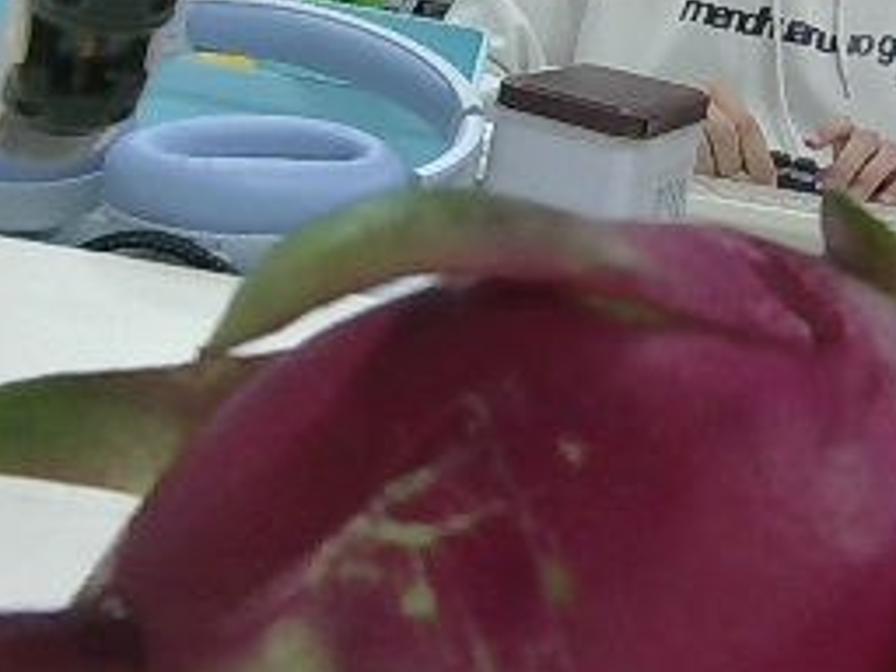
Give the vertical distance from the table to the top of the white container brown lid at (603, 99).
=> Its top is 5.1 centimetres up.
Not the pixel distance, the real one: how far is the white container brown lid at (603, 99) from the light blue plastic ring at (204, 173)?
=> Somewhere around 16.0 centimetres.
